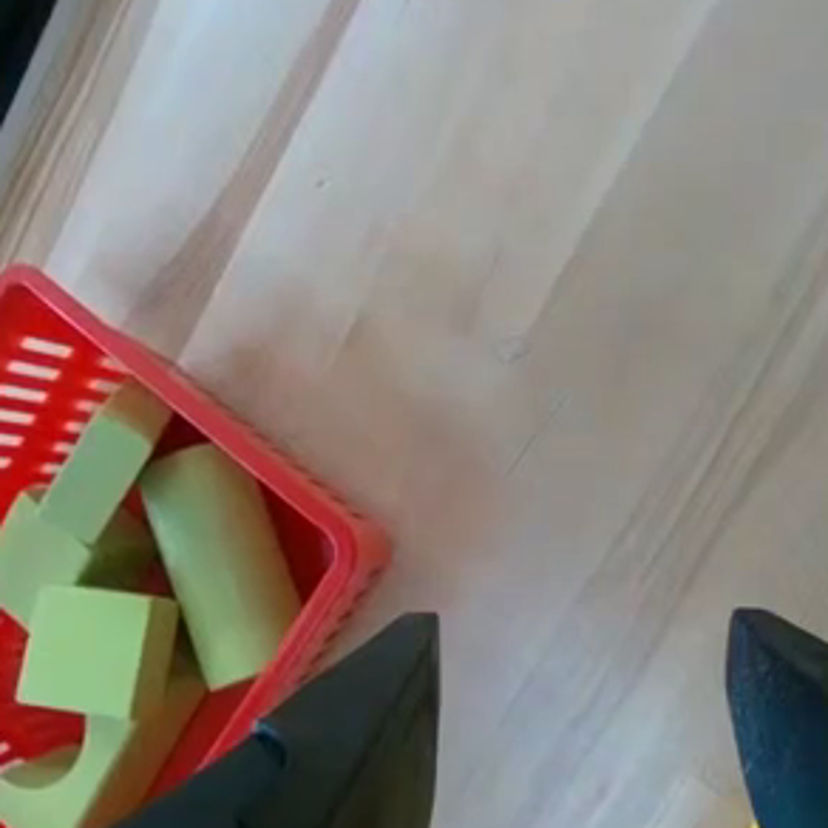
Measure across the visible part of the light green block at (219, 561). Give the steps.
Actual size ≈ 2.9 cm
Endpoints: (171, 579), (278, 541)
Size in the image = √((278 − 171)² + (579 − 541)²) = 114 px
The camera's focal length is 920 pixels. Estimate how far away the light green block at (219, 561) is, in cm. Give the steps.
Depth = focal length × actual size / size in the image = 920 × 2.9 / 114 = 23.4 cm
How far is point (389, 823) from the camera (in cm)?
7.8
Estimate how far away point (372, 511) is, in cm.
24.8
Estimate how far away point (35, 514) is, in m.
0.242
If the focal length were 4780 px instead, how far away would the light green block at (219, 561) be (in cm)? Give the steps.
Depth = focal length × actual size / size in the image = 4780 × 2.9 / 114 = 121.6 cm
